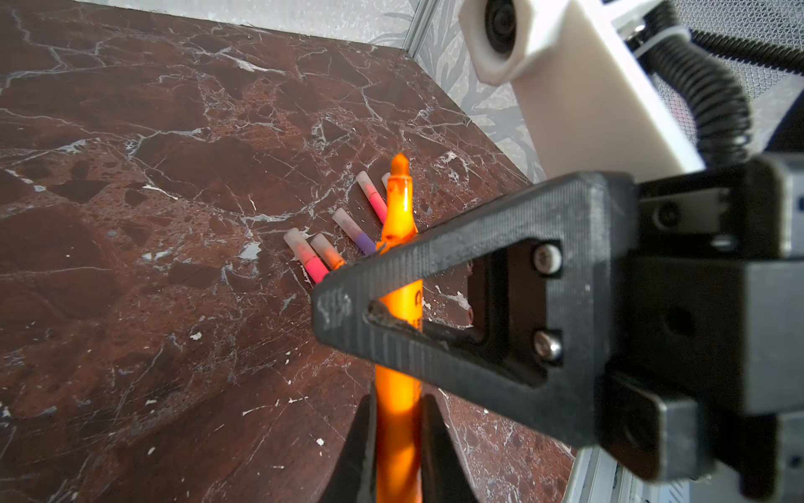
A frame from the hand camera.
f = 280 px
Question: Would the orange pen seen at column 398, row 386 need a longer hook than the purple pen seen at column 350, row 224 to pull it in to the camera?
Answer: no

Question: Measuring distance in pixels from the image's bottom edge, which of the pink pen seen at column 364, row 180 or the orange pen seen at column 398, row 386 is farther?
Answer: the pink pen

